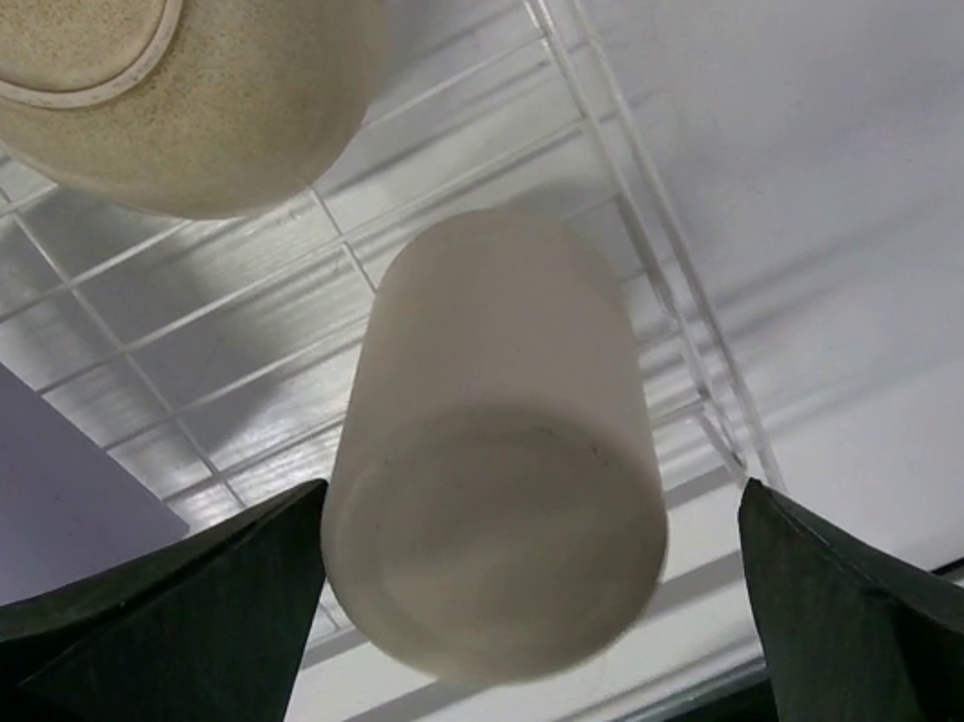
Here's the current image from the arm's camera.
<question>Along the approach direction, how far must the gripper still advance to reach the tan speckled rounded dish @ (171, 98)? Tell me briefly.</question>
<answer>0.071 metres or so.</answer>
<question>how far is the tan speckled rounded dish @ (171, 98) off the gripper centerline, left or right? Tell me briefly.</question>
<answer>Looks like 0.081 metres left.</answer>
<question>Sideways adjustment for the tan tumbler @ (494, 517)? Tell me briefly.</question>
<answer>Maybe 0.005 metres left.</answer>
